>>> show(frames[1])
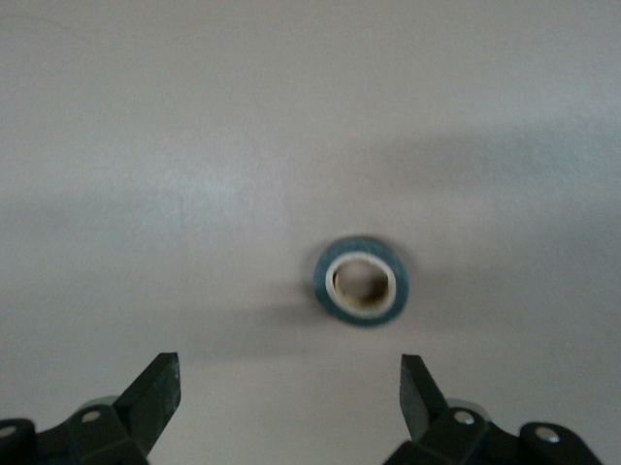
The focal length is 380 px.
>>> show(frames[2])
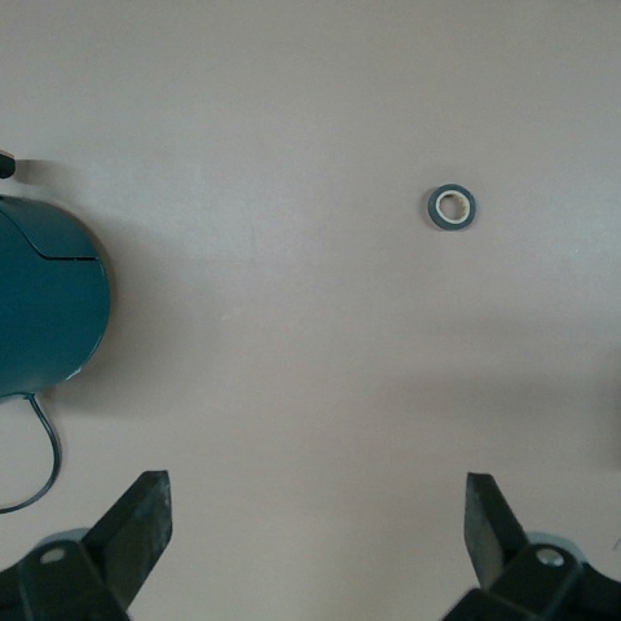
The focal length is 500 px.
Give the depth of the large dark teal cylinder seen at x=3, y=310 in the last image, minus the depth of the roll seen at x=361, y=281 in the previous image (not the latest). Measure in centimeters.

19.6 centimetres

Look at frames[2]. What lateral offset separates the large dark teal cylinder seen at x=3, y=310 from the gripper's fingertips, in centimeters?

left 28.1 centimetres

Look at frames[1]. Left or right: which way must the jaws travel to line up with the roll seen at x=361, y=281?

right

